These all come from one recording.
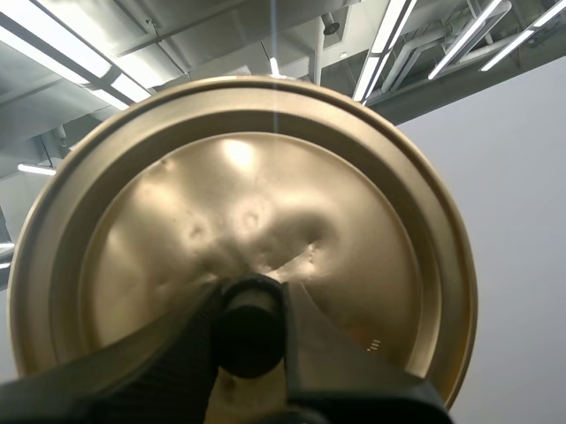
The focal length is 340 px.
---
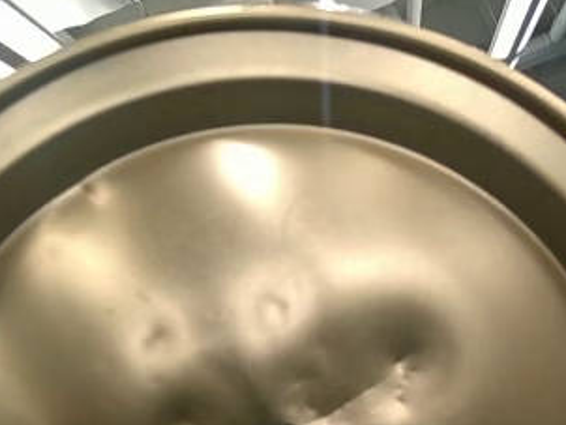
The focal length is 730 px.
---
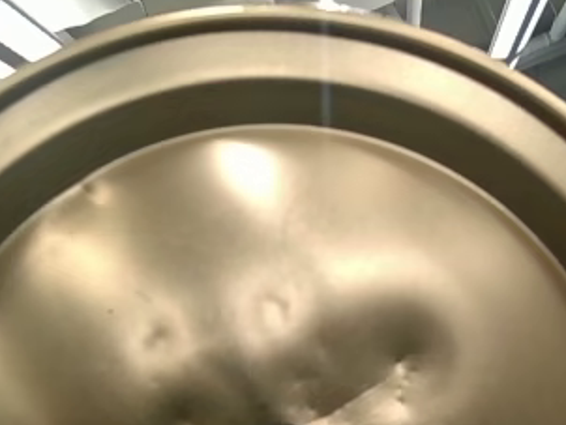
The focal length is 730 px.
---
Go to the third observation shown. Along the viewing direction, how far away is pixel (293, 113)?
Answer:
~0.16 m.
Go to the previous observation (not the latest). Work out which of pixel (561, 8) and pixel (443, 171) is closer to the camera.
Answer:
Pixel (443, 171).
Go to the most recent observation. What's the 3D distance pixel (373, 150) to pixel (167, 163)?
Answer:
~0.04 m.
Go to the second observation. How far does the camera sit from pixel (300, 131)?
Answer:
~0.16 m.
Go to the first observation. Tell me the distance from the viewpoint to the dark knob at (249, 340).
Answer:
~0.11 m.
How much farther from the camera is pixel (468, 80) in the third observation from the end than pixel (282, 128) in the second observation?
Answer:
3.85 m.
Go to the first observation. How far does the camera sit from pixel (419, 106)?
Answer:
~4.05 m.
